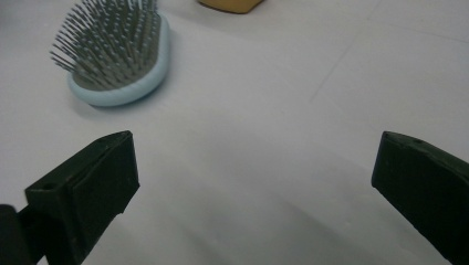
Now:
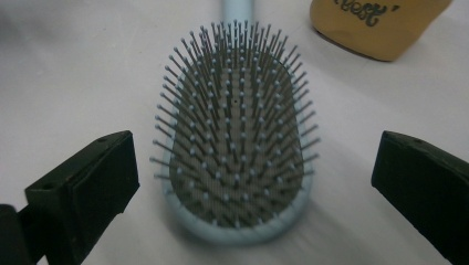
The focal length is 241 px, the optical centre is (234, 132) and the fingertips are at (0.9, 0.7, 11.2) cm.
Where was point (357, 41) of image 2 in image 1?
[218, 1]
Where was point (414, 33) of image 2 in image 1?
out of view
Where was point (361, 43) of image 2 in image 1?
[221, 2]
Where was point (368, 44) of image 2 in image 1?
[225, 1]
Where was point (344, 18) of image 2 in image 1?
out of view
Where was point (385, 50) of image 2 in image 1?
[237, 3]
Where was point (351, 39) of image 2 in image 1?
[214, 0]
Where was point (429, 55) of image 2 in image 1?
[274, 7]
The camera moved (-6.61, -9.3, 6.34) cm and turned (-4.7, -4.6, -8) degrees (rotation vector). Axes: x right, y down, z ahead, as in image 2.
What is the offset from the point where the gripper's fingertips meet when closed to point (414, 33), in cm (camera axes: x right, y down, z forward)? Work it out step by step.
Match in image 1: out of view, so can't triangulate
Depth by eye ≈ 14.9 cm
Right of the camera = (x − centre x) × depth ÷ focal length = (414 − 234) × 14.9 ÷ 241 = 11.1 cm
Down from the camera = (y − centre y) × depth ÷ focal length = (33 − 132) × 14.9 ÷ 241 = -6.1 cm
From the fingertips = (right, down, depth) − fingertips = (11.1, -6.1, 14.9) − (0.9, 0.7, 11.2) = (10.2, -6.8, 3.7) cm
Between the fingers? no
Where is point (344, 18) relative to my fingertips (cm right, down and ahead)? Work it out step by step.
Match in image 1: out of view, so can't triangulate
Depth by eye ≈ 16.0 cm
Right of the camera ≈ 7.4 cm
Down from the camera ≈ -7.7 cm
From the fingertips = (right, down, depth) − fingertips = (7.4, -7.7, 16.0) − (0.9, 0.7, 11.2) = (6.5, -8.4, 4.8) cm
Between the fingers? no
